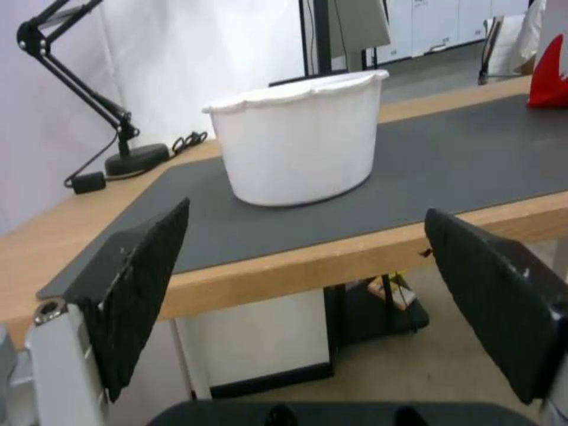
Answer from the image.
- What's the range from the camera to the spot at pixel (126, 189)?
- ~53.7 cm.
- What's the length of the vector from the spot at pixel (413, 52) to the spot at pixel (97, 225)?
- ~316.5 cm.
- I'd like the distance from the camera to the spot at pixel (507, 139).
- ~39.7 cm.
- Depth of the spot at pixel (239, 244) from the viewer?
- ~29.0 cm.
